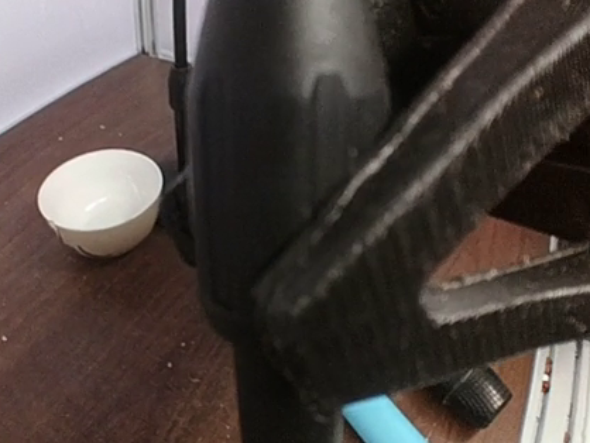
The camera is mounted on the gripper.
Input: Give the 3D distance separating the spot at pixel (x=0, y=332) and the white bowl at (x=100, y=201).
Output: Somewhere around 16.5 cm.
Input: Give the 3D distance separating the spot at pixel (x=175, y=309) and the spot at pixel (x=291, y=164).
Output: Somewhere around 36.8 cm.
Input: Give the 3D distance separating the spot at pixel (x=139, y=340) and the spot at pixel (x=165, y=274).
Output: Somewhere around 7.5 cm.
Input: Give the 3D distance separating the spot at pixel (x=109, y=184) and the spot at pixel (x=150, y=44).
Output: Somewhere around 48.0 cm.
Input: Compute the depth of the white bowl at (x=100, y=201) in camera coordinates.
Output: It's about 45.1 cm away.
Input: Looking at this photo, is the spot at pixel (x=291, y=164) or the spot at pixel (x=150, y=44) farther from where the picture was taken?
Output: The spot at pixel (x=150, y=44) is more distant.
